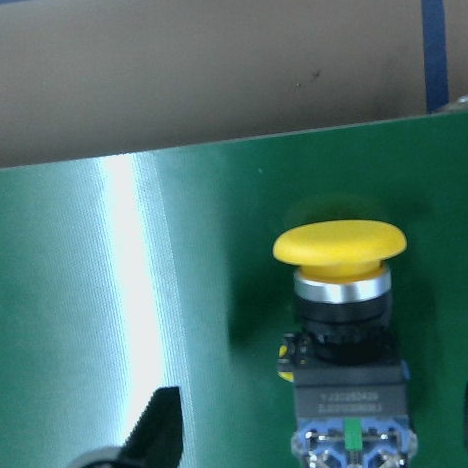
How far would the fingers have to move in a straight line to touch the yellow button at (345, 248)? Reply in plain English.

Straight-line range from the fingertips to the yellow button at (345, 248): 5.6 cm.

